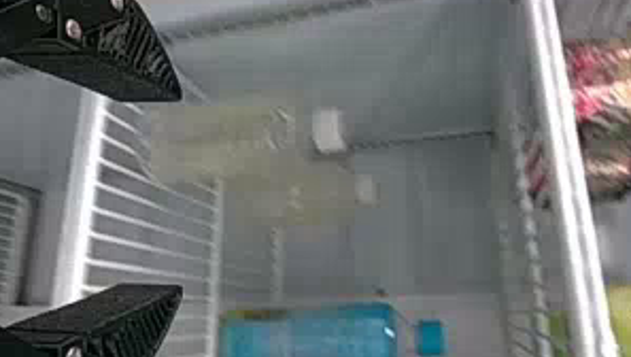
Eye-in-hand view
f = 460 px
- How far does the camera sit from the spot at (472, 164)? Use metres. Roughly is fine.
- 0.57 m from the camera.
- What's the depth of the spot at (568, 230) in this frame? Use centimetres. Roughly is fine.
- It's 20 cm away.
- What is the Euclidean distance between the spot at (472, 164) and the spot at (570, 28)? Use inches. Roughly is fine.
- ~9 in
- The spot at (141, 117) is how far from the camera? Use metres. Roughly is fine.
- The depth is 0.37 m.
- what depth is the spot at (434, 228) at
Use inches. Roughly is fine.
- The depth is 22 in.
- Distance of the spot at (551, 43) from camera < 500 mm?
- yes
